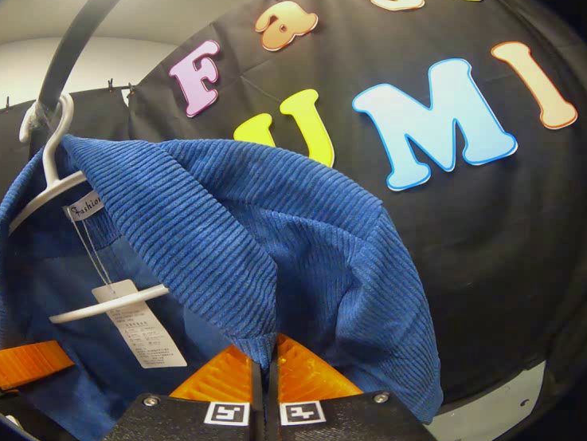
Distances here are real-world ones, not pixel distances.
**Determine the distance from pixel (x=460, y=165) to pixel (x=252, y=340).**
59.9 cm

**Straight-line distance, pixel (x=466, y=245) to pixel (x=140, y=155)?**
64.7 cm

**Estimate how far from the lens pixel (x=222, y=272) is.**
10.5 cm

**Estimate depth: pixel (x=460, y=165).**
49.0 cm

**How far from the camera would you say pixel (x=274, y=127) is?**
72.5 cm

